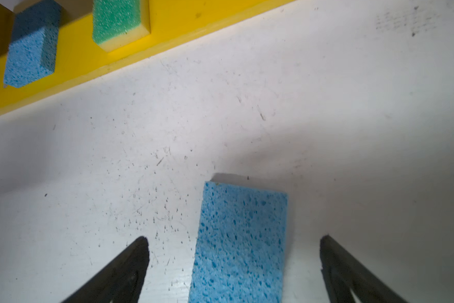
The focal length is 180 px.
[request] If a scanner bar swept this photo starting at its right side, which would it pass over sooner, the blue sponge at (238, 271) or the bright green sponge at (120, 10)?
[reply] The blue sponge
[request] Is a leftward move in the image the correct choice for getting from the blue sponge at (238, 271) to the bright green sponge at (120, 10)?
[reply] Yes
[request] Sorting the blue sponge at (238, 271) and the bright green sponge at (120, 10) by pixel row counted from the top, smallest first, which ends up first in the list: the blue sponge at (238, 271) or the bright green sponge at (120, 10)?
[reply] The bright green sponge
